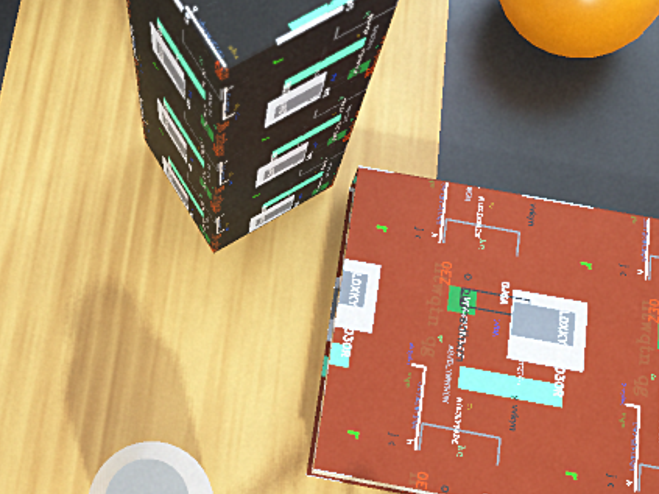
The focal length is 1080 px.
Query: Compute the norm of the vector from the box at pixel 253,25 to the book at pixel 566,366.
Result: 23.4cm.
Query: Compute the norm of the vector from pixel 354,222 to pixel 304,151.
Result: 5.6cm.
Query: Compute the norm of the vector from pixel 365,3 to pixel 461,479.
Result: 21.8cm.
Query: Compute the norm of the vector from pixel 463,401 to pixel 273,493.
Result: 9.3cm.
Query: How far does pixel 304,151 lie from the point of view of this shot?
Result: 44.6cm.
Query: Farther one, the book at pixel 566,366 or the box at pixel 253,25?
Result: The book.
